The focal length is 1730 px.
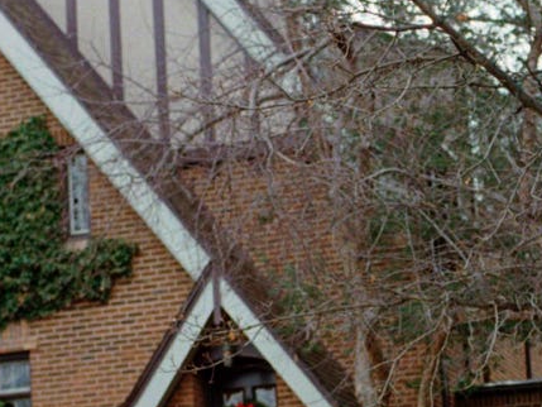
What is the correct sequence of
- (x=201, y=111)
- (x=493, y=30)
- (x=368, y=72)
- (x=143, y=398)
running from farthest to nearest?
1. (x=143, y=398)
2. (x=493, y=30)
3. (x=201, y=111)
4. (x=368, y=72)

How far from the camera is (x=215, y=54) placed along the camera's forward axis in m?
20.5

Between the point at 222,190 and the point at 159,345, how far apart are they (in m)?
3.79

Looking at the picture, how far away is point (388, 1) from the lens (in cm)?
1416

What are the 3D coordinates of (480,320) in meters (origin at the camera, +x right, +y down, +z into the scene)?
(1.65, 0.92, 13.59)

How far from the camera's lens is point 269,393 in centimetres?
1973

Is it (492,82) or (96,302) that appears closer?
(492,82)

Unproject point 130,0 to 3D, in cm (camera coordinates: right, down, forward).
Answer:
(-170, -248, 2164)

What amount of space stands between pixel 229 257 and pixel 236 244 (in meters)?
0.89

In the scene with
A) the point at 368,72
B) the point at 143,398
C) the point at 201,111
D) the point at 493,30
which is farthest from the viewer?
the point at 143,398

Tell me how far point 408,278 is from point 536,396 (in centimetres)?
559

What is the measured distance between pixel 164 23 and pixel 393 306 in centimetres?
825

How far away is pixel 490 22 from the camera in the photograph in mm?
15002

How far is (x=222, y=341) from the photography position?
16947 mm

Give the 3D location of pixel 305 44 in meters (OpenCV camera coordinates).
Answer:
(0.27, -1.26, 13.86)

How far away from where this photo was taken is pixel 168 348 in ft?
60.5

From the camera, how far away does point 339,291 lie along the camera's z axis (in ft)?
48.1

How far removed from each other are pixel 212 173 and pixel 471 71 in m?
2.73

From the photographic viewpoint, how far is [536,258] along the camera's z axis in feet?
42.3

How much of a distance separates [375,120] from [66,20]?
31.6 ft

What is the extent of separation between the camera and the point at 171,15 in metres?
21.3

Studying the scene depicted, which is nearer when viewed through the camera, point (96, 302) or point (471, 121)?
point (471, 121)

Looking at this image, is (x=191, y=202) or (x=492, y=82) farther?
(x=191, y=202)
